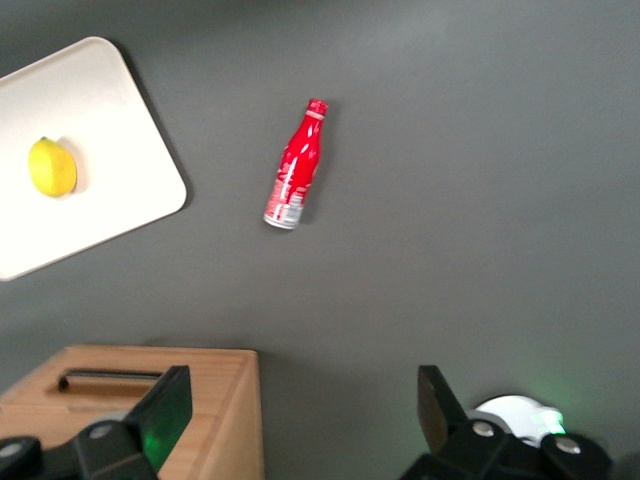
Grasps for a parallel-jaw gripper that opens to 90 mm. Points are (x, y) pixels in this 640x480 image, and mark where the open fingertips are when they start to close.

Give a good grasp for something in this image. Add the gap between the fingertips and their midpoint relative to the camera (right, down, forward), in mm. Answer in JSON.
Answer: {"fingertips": [[276, 156], [322, 171]], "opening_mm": 71, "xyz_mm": [-37, -113, 567]}

